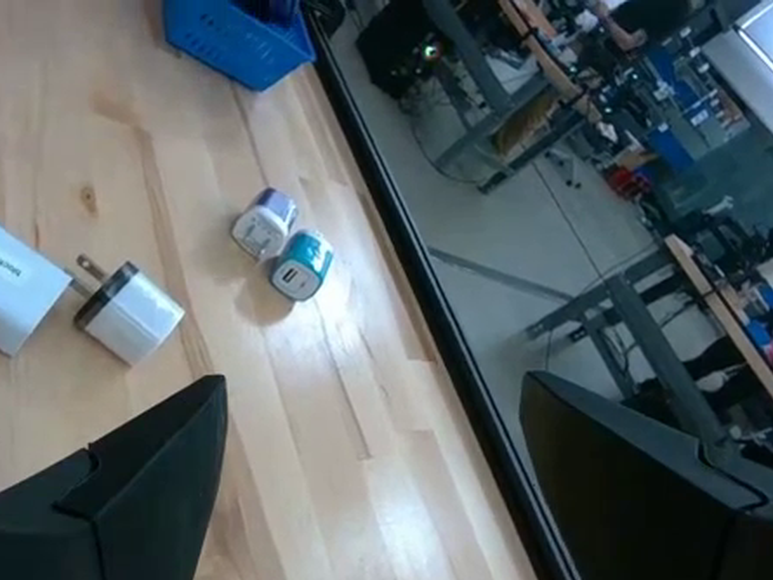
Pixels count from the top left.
For a person standing opposite the camera and facing it, which side of the white charger at [263, 224] is the white plug at [127, 315] on from their point of view, right or left?
right

Suppose a haze effect is added that grows stronger toward the bottom of the picture; which of the white plug at [127, 315] or the white charger at [263, 224] looks hazier?
the white plug

To bring the camera into contact with one of the white charger at [263, 224] or the white plug at [127, 315], which needs less travel?
the white plug

Of the statements the white charger at [263, 224] is nearer or the white plug at [127, 315] is nearer, regarding closeness to the lens, which one holds?
the white plug is nearer

Does the white plug at [127, 315] sit sideways between the white charger at [263, 224] and the image's left edge?
yes

